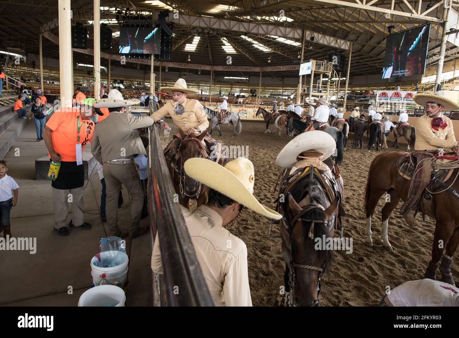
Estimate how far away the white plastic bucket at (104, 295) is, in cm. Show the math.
Edge pixels: (79, 297), (125, 297)
Real size ≈ 35.3 cm
Size in the image = 125 - 79 = 46 px
Focal length ≈ 290 px
Depth = focal length · real size / size in the image = 290 · 35.3 / 46 = 222.5 cm
